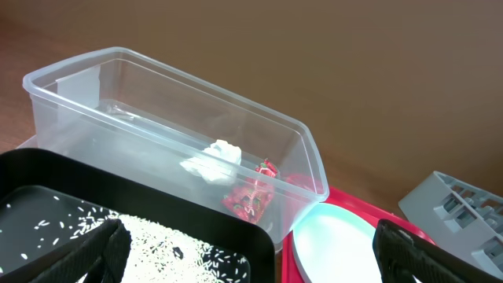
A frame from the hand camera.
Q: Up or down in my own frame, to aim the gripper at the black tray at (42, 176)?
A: Down.
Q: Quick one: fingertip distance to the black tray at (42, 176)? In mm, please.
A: ~264 millimetres.
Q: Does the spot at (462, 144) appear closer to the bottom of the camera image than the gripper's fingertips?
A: No.
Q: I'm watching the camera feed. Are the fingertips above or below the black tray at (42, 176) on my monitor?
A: Below.
